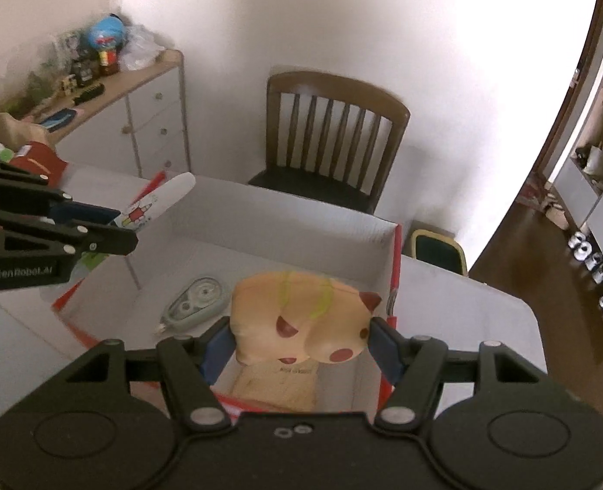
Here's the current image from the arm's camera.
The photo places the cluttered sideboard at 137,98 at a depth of 79.7 cm.
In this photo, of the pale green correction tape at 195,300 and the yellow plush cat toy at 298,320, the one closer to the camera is the yellow plush cat toy.
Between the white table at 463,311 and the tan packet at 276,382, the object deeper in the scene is the white table.
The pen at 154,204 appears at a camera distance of 20.4 cm.
